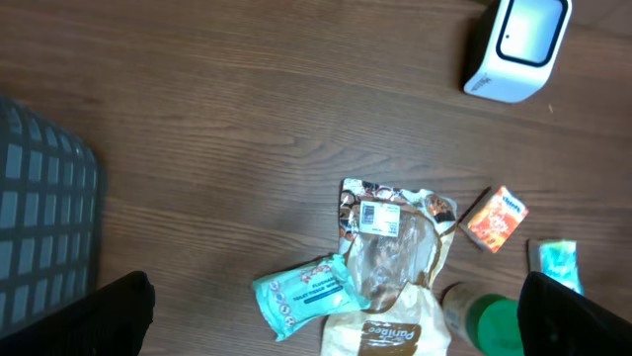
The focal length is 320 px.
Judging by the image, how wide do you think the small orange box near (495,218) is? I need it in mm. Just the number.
77
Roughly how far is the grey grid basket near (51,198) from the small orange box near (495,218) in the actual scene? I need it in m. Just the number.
0.484
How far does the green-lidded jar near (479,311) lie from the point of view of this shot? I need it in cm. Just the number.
34.2
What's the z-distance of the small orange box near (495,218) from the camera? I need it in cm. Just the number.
40.7
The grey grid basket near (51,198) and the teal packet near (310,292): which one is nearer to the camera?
grey grid basket
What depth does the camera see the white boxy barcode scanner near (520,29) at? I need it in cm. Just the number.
38.7
